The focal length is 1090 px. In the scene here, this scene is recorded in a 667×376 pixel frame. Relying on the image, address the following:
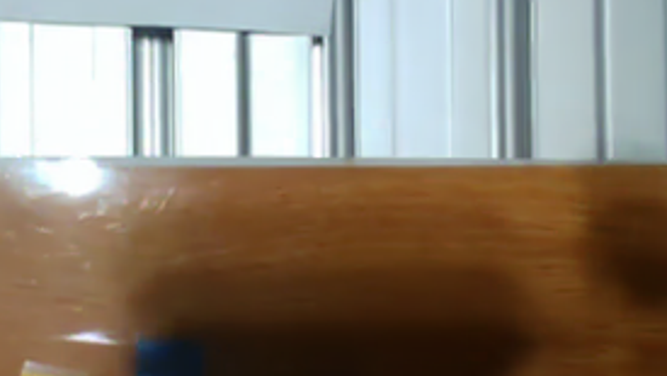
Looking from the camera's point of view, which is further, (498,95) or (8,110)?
(498,95)

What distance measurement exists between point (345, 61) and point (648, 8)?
79 millimetres

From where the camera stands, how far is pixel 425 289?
0.28 metres

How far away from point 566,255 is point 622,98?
0.04 m

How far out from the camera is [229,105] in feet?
0.90

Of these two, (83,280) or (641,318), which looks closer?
(83,280)

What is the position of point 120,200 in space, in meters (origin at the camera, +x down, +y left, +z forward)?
(0.003, 0.052, 0.264)

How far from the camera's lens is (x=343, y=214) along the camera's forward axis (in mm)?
275

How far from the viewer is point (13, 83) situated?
0.861 feet

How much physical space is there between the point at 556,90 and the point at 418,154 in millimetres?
39

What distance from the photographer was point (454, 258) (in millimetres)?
281

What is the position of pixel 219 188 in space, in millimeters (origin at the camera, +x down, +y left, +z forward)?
(0, 28, 269)

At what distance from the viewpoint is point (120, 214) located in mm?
264

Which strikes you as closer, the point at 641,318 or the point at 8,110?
the point at 8,110

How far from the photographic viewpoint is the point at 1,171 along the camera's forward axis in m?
0.26

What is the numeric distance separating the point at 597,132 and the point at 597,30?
0.085 ft

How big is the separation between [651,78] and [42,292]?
0.534 ft

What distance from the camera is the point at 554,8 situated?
291 millimetres

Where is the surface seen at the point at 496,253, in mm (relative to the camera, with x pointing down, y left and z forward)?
(16, -40, 283)

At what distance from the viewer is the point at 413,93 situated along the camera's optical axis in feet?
0.93

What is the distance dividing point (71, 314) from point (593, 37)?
0.15m
